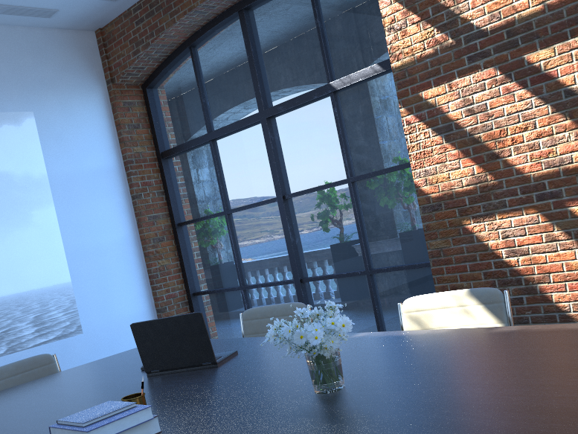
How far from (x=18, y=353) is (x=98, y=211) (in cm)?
174

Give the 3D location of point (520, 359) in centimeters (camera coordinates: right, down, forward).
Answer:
(76, 47, 215)

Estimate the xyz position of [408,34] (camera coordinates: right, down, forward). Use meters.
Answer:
(0.84, -1.29, 4.82)

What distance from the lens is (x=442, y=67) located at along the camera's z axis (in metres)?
4.66

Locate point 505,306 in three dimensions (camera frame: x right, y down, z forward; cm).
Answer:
(100, 41, 306)

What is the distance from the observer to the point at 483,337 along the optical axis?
8.46 feet

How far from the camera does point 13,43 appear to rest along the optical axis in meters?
6.81

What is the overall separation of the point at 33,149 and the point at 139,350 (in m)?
4.29

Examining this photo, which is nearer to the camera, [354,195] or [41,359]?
[41,359]

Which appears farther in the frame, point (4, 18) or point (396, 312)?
point (4, 18)

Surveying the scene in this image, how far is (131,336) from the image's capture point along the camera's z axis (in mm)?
7192

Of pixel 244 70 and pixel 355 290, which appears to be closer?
pixel 355 290

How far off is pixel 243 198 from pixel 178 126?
1.27 metres

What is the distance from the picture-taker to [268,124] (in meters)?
6.48

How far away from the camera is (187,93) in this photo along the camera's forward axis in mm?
7317

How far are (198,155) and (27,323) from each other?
252 cm

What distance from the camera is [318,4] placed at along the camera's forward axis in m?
5.94

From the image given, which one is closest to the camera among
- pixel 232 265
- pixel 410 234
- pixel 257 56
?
pixel 410 234

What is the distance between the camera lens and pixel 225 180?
7.09 m

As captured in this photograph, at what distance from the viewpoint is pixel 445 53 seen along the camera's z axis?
15.2ft

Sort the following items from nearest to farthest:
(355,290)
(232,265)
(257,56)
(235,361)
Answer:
1. (235,361)
2. (355,290)
3. (257,56)
4. (232,265)

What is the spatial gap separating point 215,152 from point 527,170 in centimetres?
363

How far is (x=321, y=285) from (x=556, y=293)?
2.48m
